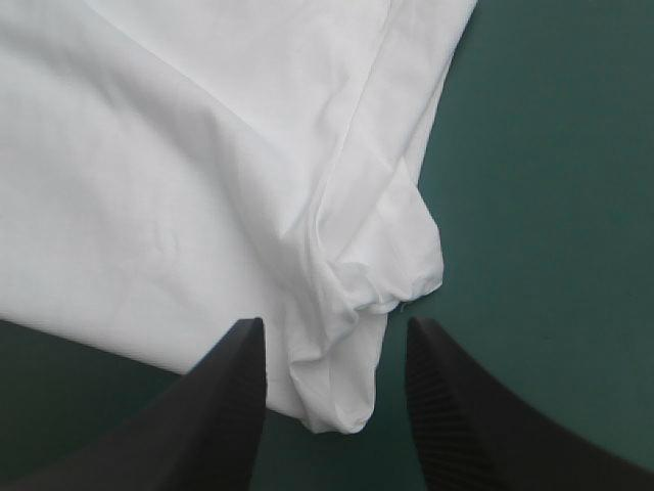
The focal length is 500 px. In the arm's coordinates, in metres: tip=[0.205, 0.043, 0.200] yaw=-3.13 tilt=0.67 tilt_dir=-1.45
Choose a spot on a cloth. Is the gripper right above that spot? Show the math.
Cloth: at (212, 158)
Where the gripper would land: (347, 366)
Gap right in the picture ≈ -0.071 m
Gap up in the picture ≈ 0.103 m
Picture right, in the arm's axes = (cos(yaw), sin(yaw)) = (cos(-3.13), sin(-3.13)) = (-1.000, -0.012)
Picture up, in the arm's axes = (-sin(yaw), cos(yaw)) = (0.012, -1.000)
Move = gap right × picture right + gap up × picture up = -0.071 × (-1.000, -0.012) + 0.103 × (0.012, -1.000) = (0.072, -0.102) m
New position = tip + move = (0.205, 0.043) + (0.072, -0.102) = (0.277, -0.059) m
Distance to move = √(0.072² + (-0.102)²) = 0.125 m
Lined up (within 0.02 m)? 0.125 ≥ 0.02, so no
